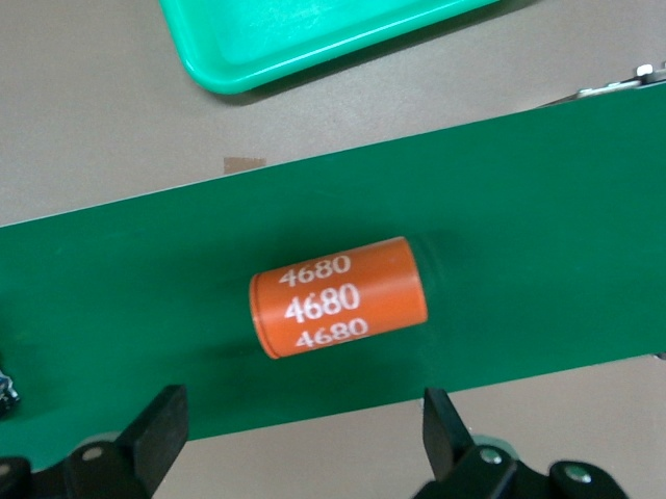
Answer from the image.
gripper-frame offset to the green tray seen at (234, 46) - Left: 55 mm, up: 182 mm, forward: 123 mm
